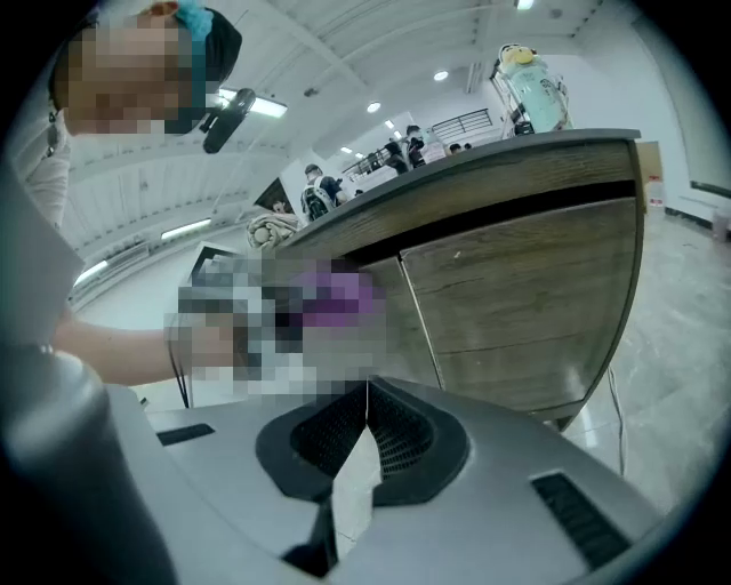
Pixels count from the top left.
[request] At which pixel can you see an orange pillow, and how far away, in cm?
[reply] Not in view.
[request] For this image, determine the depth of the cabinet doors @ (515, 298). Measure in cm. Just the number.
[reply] 19.9
